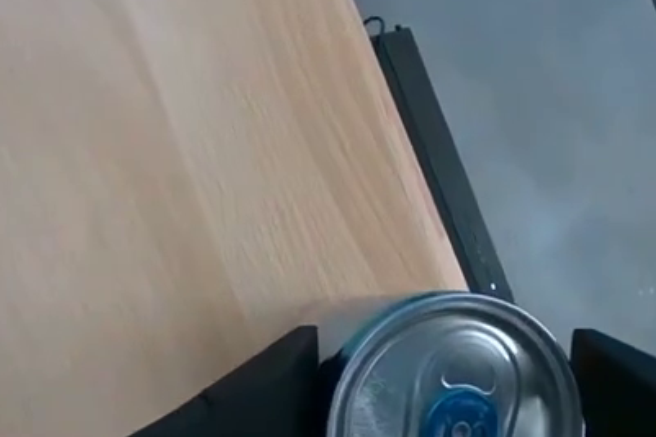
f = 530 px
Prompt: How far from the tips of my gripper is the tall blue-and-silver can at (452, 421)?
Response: 0.017 meters

